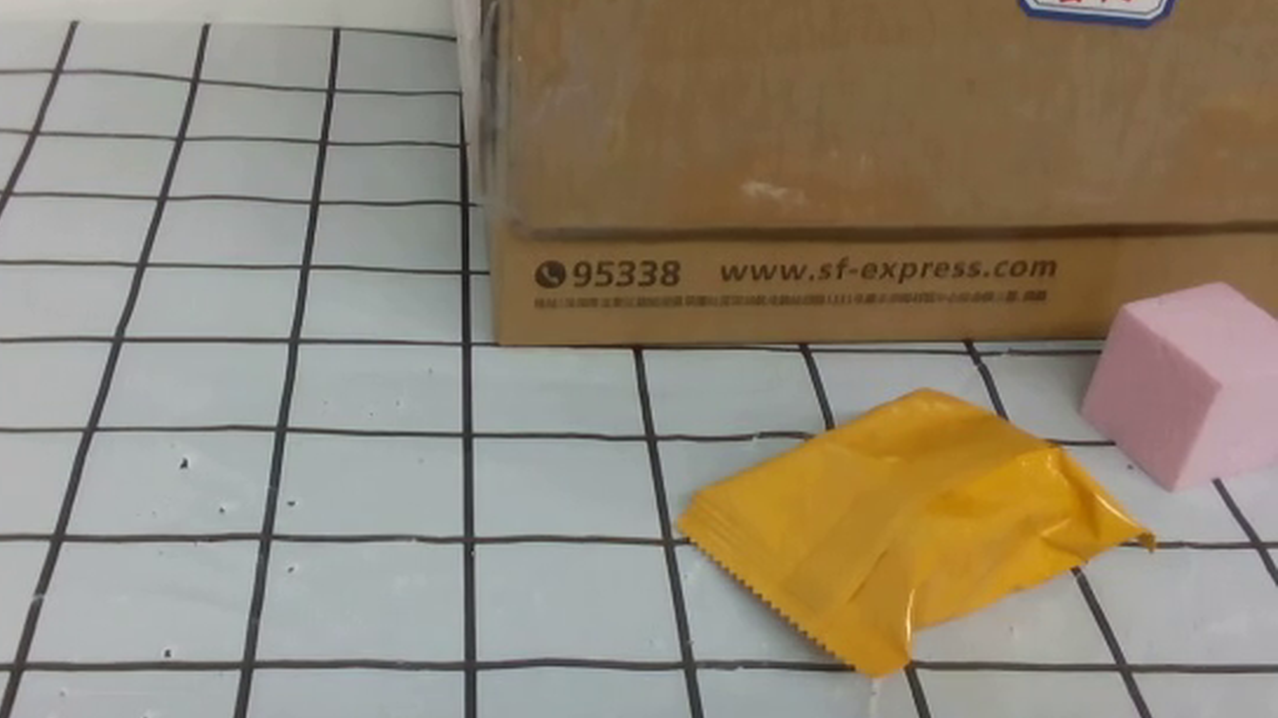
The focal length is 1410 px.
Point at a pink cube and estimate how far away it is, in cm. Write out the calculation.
Position in the image: (1190, 381)
Edges: (1179, 292), (1179, 489)
Size in pixels = 489 − 292 = 197 px
Actual size ≈ 5.1 cm
Depth = focal length × actual size ÷ size in pixels = 1410 × 5.1 ÷ 197 = 36.5 cm
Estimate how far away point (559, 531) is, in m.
0.341
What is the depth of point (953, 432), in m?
0.355
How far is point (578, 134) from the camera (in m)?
0.347
